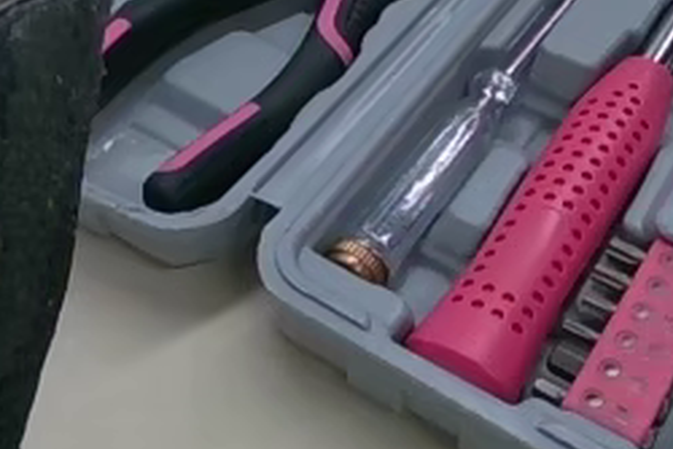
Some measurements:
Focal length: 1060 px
**To centre the pink handle in a zoomed-in view, which direction should the view window pan, left or right?
A) left
B) right**
B

**Would the pink handle be on the left or right hand side of a person looking over the camera's shoulder?
A) left
B) right**
B

